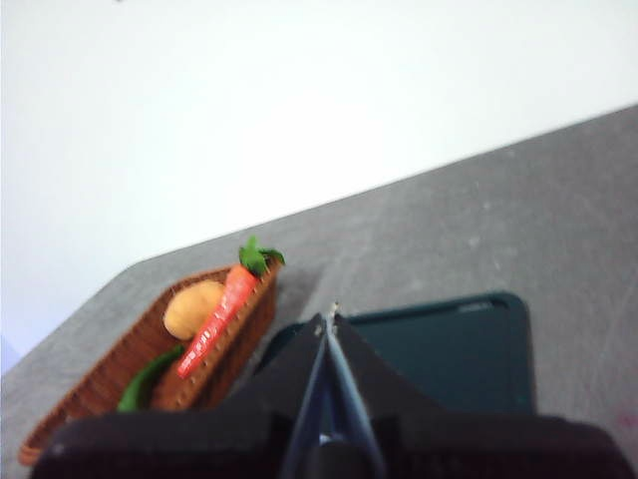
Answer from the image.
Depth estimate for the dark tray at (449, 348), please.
about 0.386 metres

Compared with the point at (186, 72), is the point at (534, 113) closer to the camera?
yes

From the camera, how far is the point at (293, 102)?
about 0.780 metres

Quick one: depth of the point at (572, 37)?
about 0.629 metres

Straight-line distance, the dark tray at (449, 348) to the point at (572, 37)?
about 0.506 metres

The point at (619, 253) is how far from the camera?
about 0.403 metres

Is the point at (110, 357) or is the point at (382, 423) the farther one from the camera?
the point at (110, 357)

